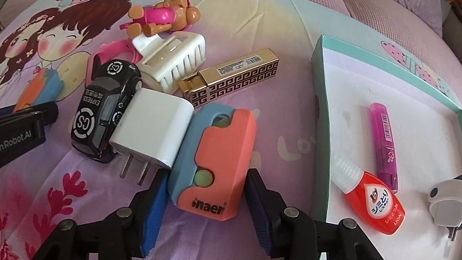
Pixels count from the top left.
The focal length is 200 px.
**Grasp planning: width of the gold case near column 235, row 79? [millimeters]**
The gold case near column 235, row 79 measures 23mm across.

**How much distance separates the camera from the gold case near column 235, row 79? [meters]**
In this image, the depth of the gold case near column 235, row 79 is roughly 0.147m.

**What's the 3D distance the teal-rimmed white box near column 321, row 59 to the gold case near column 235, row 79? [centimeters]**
The distance from the teal-rimmed white box near column 321, row 59 to the gold case near column 235, row 79 is 7.2cm.

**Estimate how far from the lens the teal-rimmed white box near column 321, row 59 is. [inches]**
The estimated depth of the teal-rimmed white box near column 321, row 59 from the camera is 5.4in.

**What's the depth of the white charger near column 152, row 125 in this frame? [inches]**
Along the camera's viewing axis, the white charger near column 152, row 125 is 4.6in out.

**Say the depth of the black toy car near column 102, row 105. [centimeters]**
In this image, the depth of the black toy car near column 102, row 105 is roughly 11.4cm.

